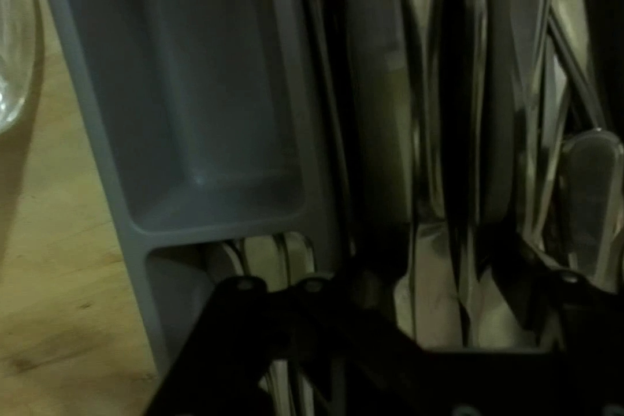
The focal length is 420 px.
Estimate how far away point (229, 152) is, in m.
0.18
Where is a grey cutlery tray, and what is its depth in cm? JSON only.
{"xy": [192, 74], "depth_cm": 16.9}
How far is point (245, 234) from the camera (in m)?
0.14
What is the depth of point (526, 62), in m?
0.15
